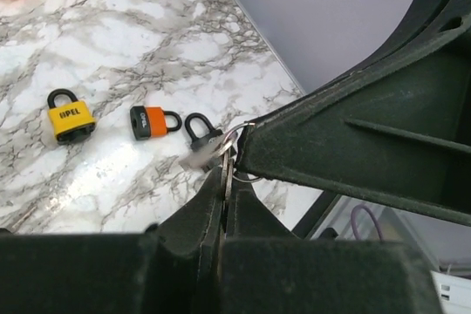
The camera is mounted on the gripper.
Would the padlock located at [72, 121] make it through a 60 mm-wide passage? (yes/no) Yes
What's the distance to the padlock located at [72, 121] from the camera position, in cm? I'd say 40.9 cm.
